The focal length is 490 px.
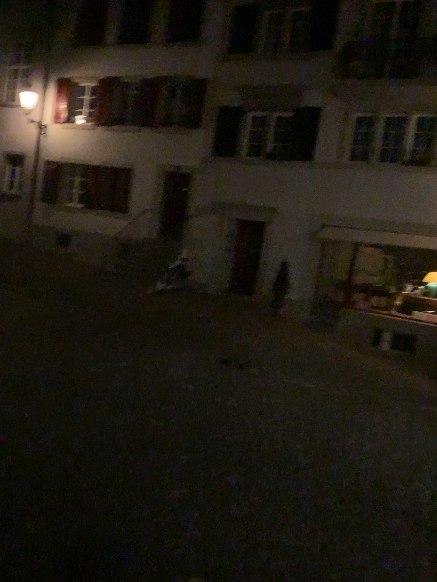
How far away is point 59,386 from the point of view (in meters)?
4.50

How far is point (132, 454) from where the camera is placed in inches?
142

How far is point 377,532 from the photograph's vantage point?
129 inches

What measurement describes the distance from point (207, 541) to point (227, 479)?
80 cm

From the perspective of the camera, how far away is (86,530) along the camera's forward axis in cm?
257

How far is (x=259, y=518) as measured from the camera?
122 inches

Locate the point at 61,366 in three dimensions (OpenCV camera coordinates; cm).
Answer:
(-160, 83, 497)

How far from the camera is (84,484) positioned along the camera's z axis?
3025 mm

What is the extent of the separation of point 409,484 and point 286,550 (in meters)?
1.94

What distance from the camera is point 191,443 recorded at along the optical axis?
405 centimetres

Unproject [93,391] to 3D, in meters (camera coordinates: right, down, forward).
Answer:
(-1.19, 1.02, 4.65)

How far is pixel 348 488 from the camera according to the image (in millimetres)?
3873

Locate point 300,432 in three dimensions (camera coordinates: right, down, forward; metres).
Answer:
(0.84, 1.50, 4.92)

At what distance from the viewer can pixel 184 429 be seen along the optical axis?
429 centimetres
